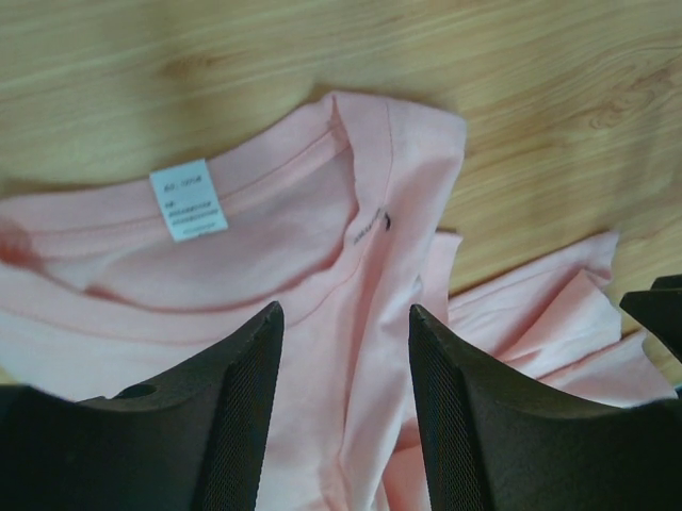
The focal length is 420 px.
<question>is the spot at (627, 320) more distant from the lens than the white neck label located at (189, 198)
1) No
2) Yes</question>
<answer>2</answer>
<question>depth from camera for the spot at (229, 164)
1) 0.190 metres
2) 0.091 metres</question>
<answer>1</answer>
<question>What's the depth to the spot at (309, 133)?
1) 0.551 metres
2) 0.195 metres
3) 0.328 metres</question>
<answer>2</answer>
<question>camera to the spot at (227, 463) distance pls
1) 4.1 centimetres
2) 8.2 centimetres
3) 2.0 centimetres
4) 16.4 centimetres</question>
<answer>2</answer>
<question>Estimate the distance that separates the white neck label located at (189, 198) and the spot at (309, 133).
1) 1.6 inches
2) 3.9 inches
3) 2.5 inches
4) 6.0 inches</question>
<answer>3</answer>
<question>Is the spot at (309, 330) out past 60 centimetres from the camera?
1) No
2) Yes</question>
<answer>1</answer>
